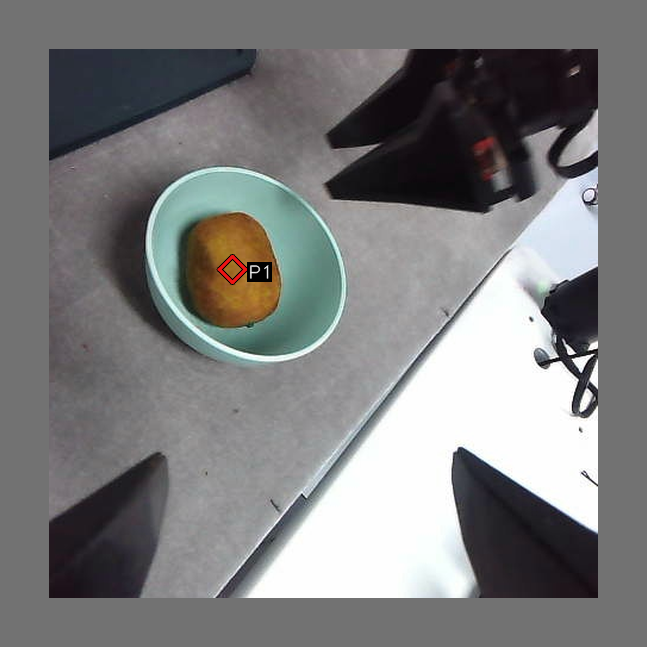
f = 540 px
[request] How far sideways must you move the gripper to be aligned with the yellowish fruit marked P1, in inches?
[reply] 1.8 inches to the left
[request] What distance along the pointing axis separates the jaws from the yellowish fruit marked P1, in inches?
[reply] 7.7 inches
